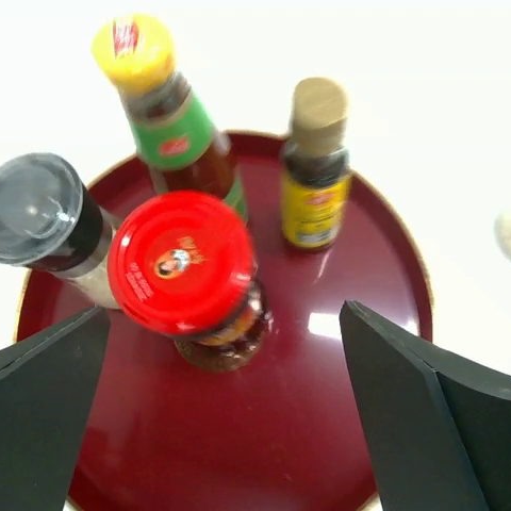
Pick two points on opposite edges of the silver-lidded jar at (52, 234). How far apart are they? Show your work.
Physical size ≈ 5.2 cm
Endpoints: (38, 270), (77, 175)
Size in pixels = √((77 - 38)² + (270 - 175)²) = 103 px
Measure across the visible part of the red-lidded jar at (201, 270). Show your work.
Physical size ≈ 6.3 cm
Endpoints: (155, 332), (241, 219)
Size in pixels = √((241 - 155)² + (332 - 219)²) = 142 px
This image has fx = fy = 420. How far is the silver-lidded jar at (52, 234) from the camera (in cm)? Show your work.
Depth = focal length · physical size / size in pixels = 420 · 5.2 / 103 = 21.2 cm
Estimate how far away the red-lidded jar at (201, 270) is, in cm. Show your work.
Depth = focal length · physical size / size in pixels = 420 · 6.3 / 142 = 18.6 cm
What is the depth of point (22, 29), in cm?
43.6
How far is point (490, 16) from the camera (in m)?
0.366
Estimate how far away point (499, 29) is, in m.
0.361
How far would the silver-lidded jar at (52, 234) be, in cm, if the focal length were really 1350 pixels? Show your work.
Depth = focal length · physical size / size in pixels = 1350 · 5.2 / 103 = 68.2 cm
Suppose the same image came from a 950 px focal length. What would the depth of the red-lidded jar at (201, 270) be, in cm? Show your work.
Depth = focal length · physical size / size in pixels = 950 · 6.3 / 142 = 42.1 cm
